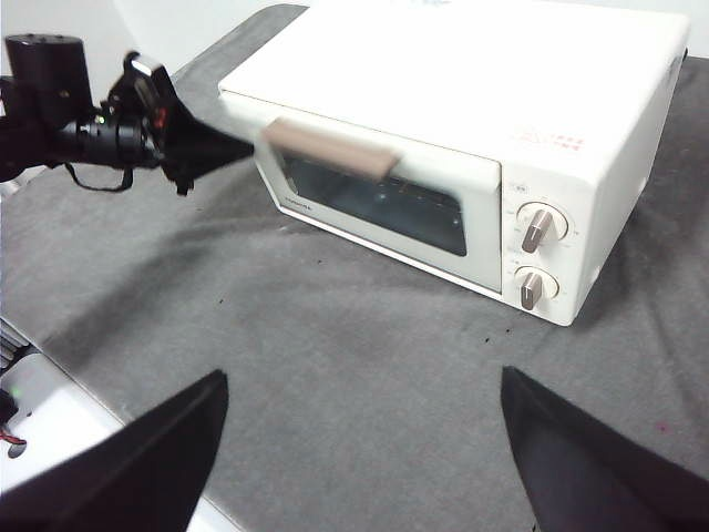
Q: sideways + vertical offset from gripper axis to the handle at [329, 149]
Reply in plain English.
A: Aligning the claw with the handle at [329, 149] in the end effector's frame takes 2.8 cm to the left and 1.1 cm up.
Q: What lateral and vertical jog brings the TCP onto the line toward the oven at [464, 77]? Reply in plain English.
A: Along its own axes, the gripper should go toward the oven at [464, 77] by 8.2 cm to the right and 6.7 cm up.
